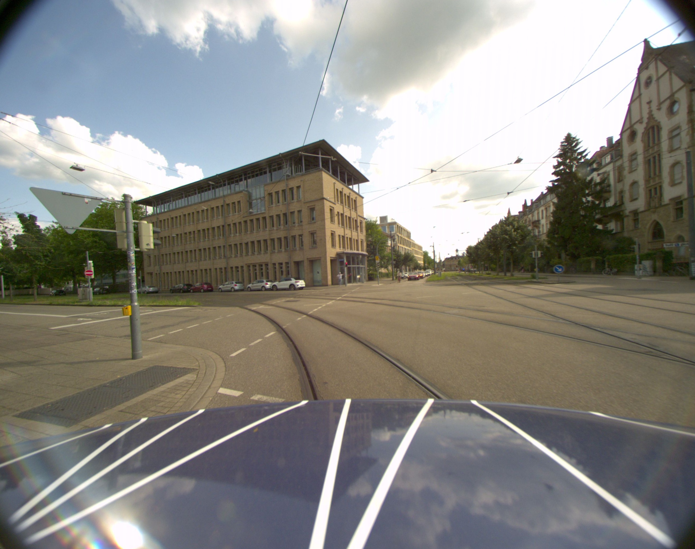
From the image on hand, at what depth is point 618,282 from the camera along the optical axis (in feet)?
64.1

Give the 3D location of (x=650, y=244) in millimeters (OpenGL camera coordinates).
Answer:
(34726, 3811, -28064)

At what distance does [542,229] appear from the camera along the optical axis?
2349 inches

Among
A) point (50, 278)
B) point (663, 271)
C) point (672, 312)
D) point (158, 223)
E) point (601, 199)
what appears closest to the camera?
point (672, 312)

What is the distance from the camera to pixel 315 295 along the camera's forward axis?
19882 millimetres

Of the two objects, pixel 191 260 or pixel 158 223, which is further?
pixel 158 223

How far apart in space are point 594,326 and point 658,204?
117ft

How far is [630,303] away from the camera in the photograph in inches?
369

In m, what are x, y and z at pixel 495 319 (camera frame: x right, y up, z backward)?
(4.65, -1.32, -7.72)

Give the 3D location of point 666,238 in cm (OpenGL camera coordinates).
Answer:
(3369, 414, -2584)

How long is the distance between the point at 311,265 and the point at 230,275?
600 inches

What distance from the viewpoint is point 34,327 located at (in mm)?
11287

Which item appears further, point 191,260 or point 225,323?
point 191,260

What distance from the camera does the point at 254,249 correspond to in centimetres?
3708

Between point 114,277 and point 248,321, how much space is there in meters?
70.1

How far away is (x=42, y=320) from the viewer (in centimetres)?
1345

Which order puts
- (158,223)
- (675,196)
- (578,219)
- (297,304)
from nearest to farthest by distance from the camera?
1. (297,304)
2. (675,196)
3. (578,219)
4. (158,223)

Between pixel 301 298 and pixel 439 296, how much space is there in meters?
9.50

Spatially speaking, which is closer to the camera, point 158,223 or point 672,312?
point 672,312

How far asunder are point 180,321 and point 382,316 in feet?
28.5

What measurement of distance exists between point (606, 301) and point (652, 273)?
20.8 metres

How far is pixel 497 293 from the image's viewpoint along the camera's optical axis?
14.9 meters

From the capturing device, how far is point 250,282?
123 feet
